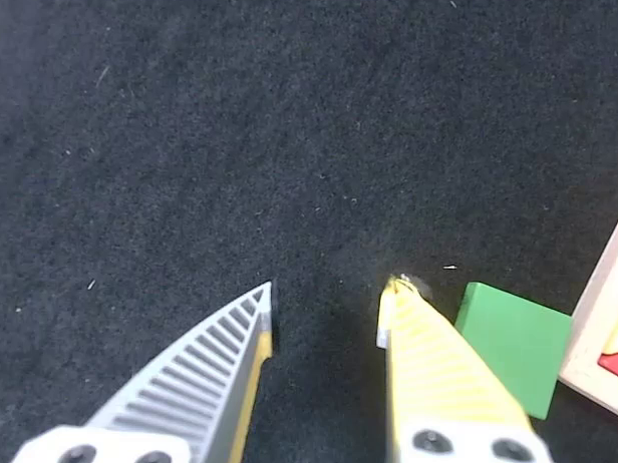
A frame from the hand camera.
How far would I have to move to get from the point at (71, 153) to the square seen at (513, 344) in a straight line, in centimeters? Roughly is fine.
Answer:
16 cm
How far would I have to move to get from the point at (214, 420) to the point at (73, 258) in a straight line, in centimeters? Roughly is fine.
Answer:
10 cm
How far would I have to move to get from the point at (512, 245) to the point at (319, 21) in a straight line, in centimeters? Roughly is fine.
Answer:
11 cm
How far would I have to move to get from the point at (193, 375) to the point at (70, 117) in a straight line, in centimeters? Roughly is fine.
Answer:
11 cm
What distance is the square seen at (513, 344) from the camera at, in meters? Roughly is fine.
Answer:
Maybe 0.15 m.
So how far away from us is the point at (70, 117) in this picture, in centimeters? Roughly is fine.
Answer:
Its depth is about 16 cm.
